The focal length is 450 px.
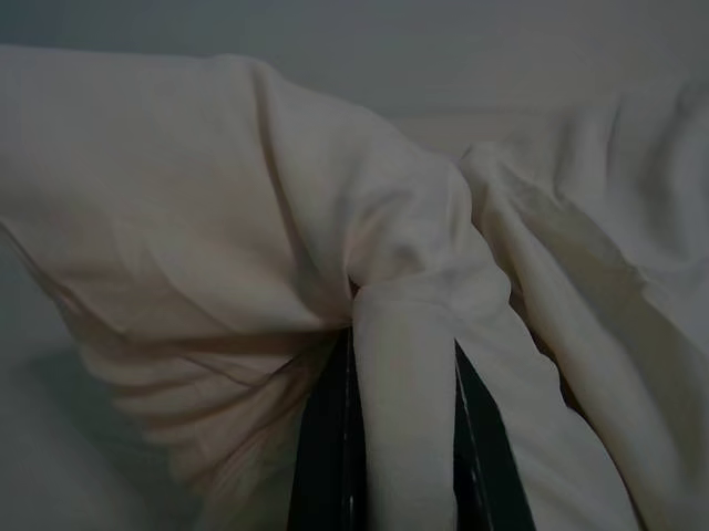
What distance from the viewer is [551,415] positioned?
0.125 meters

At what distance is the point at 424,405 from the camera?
0.239 feet

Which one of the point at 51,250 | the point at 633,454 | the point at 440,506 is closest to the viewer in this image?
the point at 440,506

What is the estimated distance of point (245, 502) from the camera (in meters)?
0.098

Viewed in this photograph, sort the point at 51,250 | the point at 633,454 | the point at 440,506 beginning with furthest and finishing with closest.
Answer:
the point at 633,454 > the point at 51,250 > the point at 440,506

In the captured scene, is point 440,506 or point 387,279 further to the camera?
point 387,279

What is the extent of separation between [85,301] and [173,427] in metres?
0.038

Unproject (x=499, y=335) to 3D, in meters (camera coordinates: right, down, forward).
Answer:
(0.041, 0.021, 0.132)

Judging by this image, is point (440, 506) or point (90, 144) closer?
point (440, 506)

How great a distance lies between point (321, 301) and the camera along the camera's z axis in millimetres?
104

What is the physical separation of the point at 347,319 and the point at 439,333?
0.027m

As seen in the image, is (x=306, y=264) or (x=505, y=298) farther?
(x=505, y=298)

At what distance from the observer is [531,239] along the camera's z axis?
17.9cm

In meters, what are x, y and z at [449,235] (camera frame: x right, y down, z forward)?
(0.022, -0.007, 0.113)

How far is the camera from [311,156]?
4.26 inches

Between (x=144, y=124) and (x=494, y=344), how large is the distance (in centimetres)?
10.6

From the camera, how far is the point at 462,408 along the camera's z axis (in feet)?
0.243

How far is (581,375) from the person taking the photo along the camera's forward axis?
0.153 metres

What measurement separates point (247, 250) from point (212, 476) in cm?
5.6

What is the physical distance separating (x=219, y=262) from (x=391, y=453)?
0.056m

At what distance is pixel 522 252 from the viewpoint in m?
0.175

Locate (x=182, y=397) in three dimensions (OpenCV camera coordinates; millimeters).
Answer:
(-43, 33, 109)

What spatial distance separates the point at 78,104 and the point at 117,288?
0.044m
